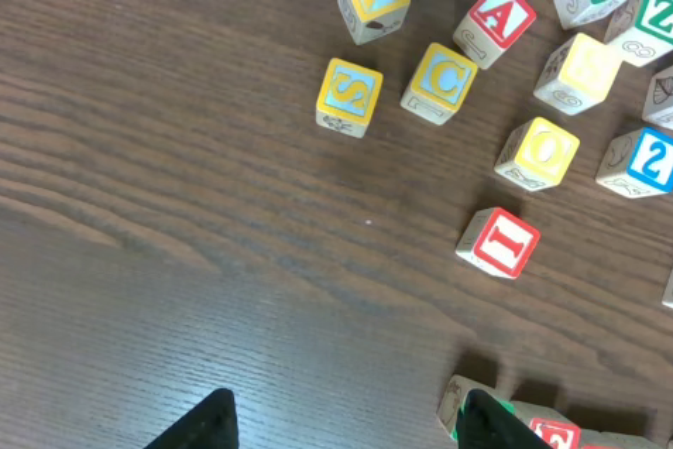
How wide is the yellow cube at [352, 84], so I know how far to open the claw (cm)? A rough figure will do. Write numbers in words.
three centimetres
depth of the yellow cube at [352, 84]
Answer in cm. A rough figure will do. Write numbers in words.
twenty-five centimetres
